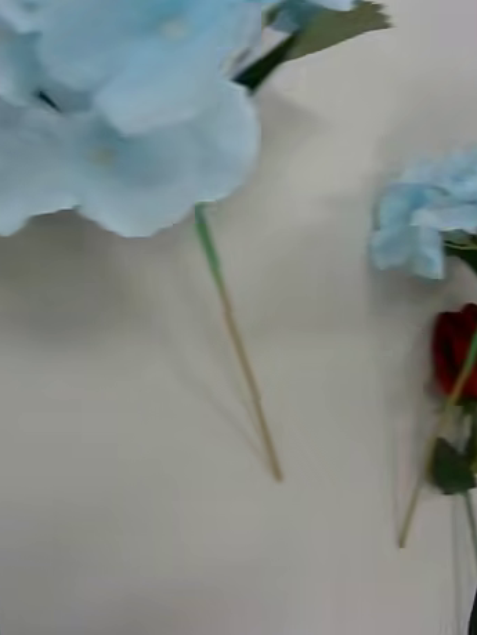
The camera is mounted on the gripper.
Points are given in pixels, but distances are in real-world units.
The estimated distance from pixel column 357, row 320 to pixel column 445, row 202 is 89 millimetres.
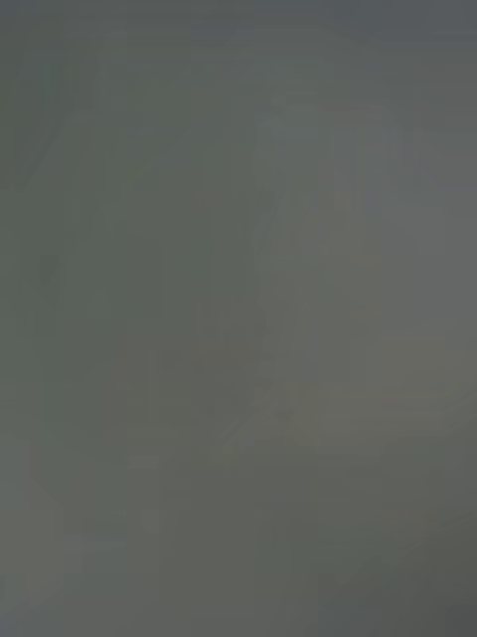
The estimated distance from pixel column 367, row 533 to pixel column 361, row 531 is 5 millimetres.
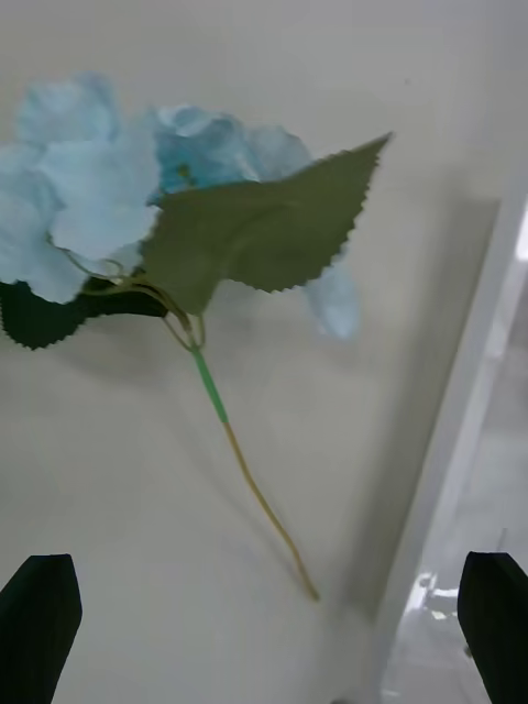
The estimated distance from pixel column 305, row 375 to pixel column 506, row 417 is 137 millimetres.
